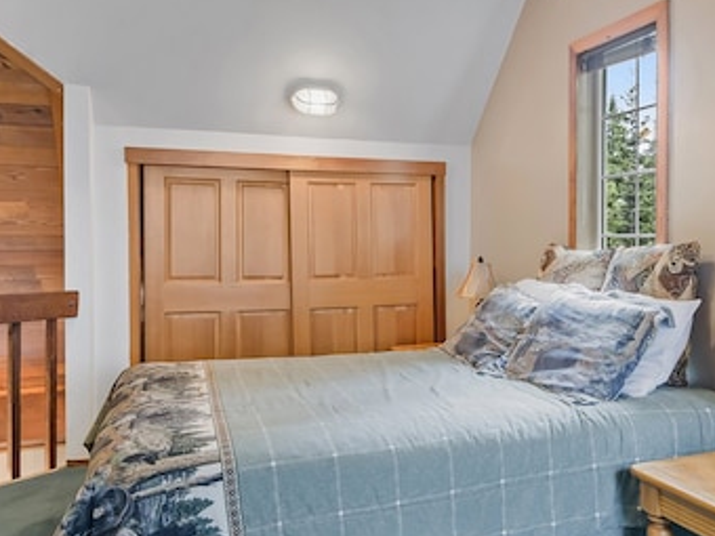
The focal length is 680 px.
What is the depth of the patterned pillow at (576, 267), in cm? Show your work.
Endpoints: (541, 258), (607, 270)
Physical size ~ 29.0 cm
Size in the image = sqrt((607 - 541)**2 + (270 - 258)**2) = 67 px
Depth = focal length * physical size / size in the image = 680 * 29.0 / 67 = 294.3 cm
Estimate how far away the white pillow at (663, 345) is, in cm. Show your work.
Endpoints: (638, 294), (638, 398)
Physical size ~ 35.2 cm
Size in the image = 398 - 294 = 104 px
Depth = focal length * physical size / size in the image = 680 * 35.2 / 104 = 230.2 cm
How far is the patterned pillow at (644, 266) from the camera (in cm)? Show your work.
Endpoints: (608, 263), (697, 272)
Physical size ~ 32.9 cm
Size in the image = sqrt((697 - 608)**2 + (272 - 263)**2) = 89 px
Depth = focal length * physical size / size in the image = 680 * 32.9 / 89 = 251.4 cm
